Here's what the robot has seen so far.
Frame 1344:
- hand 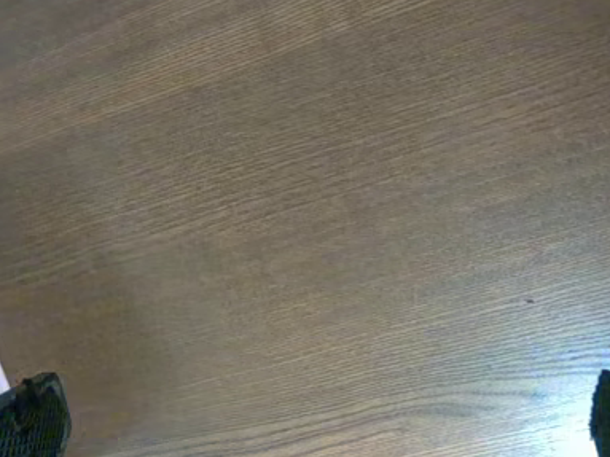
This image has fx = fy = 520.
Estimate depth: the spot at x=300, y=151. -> The spot at x=300, y=151 appears at a camera distance of 35.7 cm.
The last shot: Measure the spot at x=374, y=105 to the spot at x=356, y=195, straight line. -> The spot at x=356, y=195 lies at a distance from the spot at x=374, y=105 of about 6.2 cm.
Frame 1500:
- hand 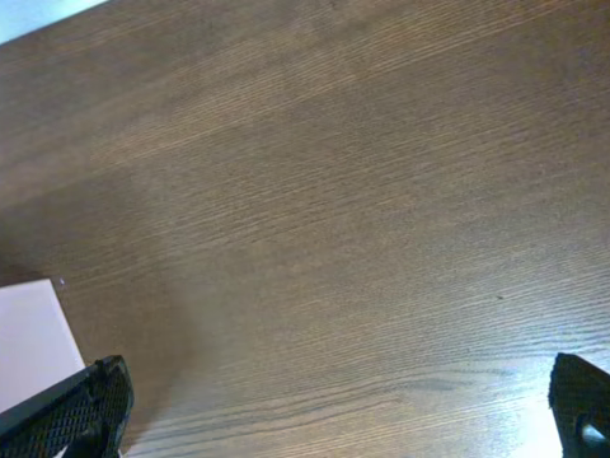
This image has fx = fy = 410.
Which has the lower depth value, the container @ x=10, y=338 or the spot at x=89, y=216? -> Checking the container @ x=10, y=338 against the spot at x=89, y=216, the one with less depth is the container @ x=10, y=338.
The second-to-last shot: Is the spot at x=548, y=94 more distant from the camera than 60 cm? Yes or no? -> no
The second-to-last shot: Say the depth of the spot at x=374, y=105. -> The camera is separated from the spot at x=374, y=105 by 34.8 cm.
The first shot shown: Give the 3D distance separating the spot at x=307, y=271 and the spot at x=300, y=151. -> Taking depth into account, the spot at x=307, y=271 and the spot at x=300, y=151 are 8.3 cm apart.
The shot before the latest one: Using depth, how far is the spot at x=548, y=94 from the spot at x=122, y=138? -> The 3D distance between the spot at x=548, y=94 and the spot at x=122, y=138 comes to 29.6 cm.
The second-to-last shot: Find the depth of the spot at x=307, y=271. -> The estimated depth of the spot at x=307, y=271 from the camera is 36.1 cm.
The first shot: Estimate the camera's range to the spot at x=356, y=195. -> The range from the camera to the spot at x=356, y=195 is 35.3 cm.
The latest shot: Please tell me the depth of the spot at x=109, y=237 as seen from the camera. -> In camera coordinates, the spot at x=109, y=237 has a depth of 39.7 cm.
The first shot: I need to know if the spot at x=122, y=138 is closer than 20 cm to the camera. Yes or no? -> no
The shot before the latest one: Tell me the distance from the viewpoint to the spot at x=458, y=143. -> The photo places the spot at x=458, y=143 at a depth of 34.1 cm.
